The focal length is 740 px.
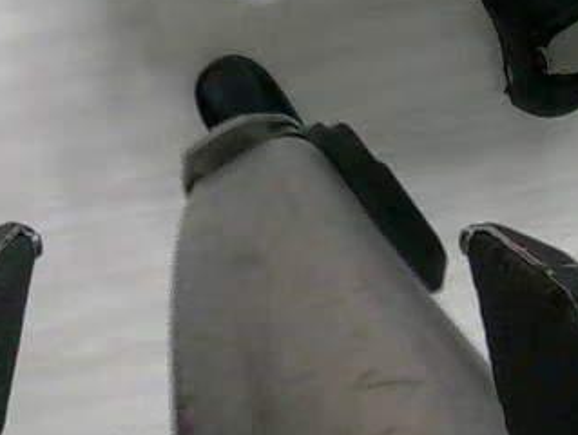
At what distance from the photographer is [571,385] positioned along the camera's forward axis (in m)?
0.088

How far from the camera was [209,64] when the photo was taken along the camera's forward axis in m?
0.625

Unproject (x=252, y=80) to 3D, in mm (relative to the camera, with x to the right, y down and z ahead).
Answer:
(-30, -113, 606)

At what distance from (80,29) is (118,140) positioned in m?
0.104

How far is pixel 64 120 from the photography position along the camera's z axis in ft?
2.136

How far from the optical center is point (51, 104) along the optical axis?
2.119 feet

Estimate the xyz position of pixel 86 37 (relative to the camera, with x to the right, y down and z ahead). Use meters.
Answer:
(-0.178, -0.158, 0.626)

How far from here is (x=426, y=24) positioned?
2.073 feet

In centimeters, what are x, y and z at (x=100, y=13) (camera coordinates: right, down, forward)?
(-16.3, -17.7, 61.8)

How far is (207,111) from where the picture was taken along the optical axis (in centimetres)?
61.1

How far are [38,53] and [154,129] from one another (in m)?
0.125

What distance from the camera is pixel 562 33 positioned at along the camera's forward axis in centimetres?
55.1

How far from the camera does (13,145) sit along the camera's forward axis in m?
0.654

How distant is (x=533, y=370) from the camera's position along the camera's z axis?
0.325ft
